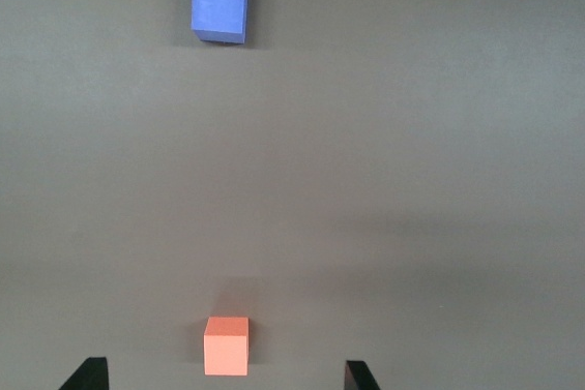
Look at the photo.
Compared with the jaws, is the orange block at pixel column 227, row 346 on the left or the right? Left
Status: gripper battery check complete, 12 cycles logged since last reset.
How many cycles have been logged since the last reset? 12 cycles
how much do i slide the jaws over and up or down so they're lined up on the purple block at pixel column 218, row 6 Left 1.1 inches / up 10.6 inches
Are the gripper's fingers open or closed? Open
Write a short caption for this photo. Two blocks on a grey surface
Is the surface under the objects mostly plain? Yes, it's plain
